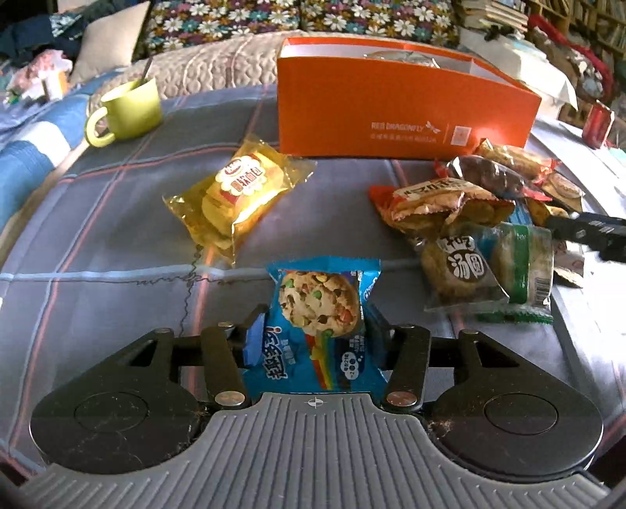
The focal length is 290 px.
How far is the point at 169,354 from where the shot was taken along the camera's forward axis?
0.250ft

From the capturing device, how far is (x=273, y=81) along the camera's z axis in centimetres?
72.5

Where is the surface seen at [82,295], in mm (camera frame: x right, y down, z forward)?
(-185, 39, 170)

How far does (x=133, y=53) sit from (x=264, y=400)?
5.033 ft

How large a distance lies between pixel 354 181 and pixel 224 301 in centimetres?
15.6

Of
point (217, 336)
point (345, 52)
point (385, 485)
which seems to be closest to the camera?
point (385, 485)

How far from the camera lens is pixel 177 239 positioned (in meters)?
0.208

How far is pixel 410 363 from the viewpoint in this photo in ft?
0.249

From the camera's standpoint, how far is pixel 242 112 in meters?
0.374

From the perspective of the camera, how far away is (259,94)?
424 millimetres

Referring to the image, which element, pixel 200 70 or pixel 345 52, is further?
pixel 200 70

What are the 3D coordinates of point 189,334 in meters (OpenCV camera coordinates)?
(-0.077, 0.052, 0.155)

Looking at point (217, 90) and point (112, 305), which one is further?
point (217, 90)

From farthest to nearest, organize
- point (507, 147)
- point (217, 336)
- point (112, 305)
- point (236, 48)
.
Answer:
1. point (236, 48)
2. point (507, 147)
3. point (112, 305)
4. point (217, 336)

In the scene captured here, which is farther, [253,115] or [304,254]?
[253,115]

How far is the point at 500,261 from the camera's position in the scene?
0.165m

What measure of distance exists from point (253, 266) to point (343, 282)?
8.1 centimetres

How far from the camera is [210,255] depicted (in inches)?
7.76

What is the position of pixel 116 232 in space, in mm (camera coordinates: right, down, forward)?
(-181, -11, 214)

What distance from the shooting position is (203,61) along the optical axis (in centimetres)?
69.7

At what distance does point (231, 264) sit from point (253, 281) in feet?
0.073

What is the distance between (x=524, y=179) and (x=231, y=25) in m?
1.292

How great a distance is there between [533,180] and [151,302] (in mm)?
358
